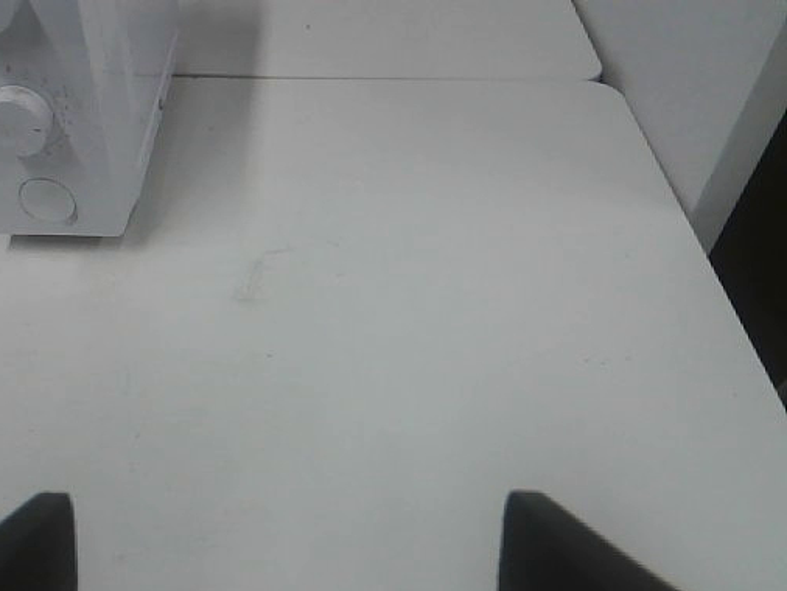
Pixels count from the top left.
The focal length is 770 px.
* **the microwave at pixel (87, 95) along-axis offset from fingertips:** 37.3 centimetres
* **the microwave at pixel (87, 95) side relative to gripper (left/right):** left
